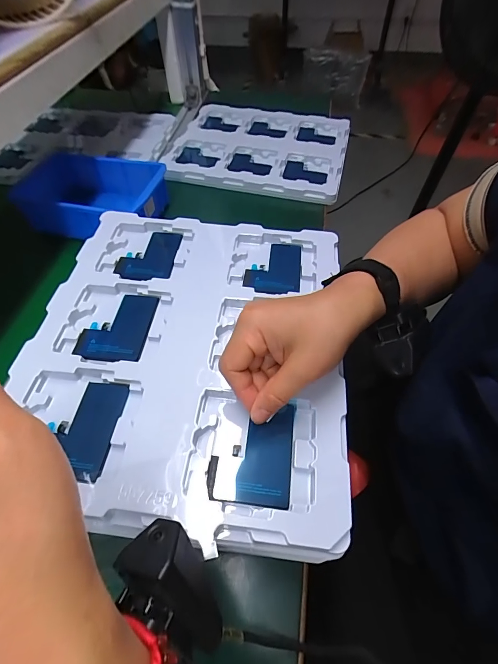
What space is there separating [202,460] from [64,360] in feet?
0.486

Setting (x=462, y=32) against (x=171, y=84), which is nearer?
(x=462, y=32)

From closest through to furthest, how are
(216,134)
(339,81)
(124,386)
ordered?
(124,386) → (216,134) → (339,81)

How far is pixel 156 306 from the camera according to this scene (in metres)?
0.351

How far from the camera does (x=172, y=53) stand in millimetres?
728

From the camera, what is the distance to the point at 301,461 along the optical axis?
0.261 meters

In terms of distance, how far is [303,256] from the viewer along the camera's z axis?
0.398 meters

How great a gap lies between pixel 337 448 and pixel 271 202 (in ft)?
1.530

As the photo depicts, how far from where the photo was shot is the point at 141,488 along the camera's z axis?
243mm

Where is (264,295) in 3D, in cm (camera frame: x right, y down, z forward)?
(1.5, -3.7, 35.2)

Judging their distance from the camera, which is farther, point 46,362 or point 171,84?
point 171,84

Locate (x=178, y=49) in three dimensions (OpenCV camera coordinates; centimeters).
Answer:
(-14.6, -58.2, 72.2)

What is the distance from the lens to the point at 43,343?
310 millimetres

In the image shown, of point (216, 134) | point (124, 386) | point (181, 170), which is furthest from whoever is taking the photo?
point (216, 134)

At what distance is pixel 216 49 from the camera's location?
2300 millimetres

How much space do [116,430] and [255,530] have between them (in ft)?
0.415

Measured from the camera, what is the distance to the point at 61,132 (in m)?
0.717

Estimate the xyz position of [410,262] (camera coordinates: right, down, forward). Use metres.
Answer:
(0.150, -0.065, 0.326)

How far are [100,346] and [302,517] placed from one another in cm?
21.9

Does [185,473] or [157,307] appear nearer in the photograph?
[185,473]

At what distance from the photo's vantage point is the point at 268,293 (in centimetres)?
35.6

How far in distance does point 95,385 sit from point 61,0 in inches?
17.85

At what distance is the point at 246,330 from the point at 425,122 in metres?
2.502
